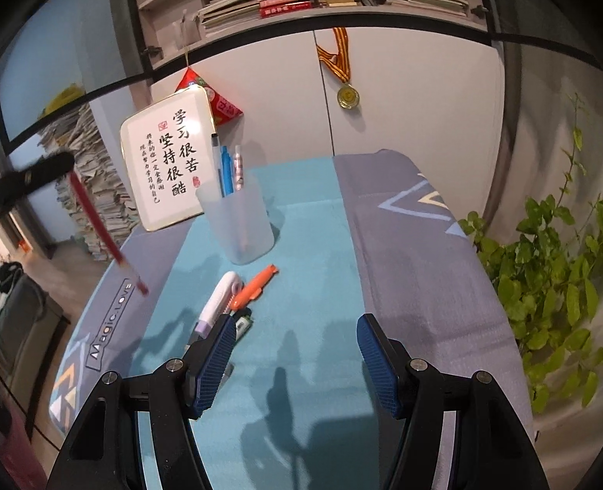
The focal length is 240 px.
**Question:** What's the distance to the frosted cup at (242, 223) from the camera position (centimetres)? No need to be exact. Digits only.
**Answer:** 25

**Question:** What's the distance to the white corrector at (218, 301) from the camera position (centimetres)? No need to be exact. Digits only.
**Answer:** 22

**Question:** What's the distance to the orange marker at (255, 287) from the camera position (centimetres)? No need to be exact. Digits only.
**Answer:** 25

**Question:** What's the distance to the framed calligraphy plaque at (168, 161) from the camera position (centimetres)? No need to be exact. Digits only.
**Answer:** 37

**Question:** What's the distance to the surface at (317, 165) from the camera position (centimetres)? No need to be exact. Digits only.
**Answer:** 47

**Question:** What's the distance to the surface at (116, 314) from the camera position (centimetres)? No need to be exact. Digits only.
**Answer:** 25

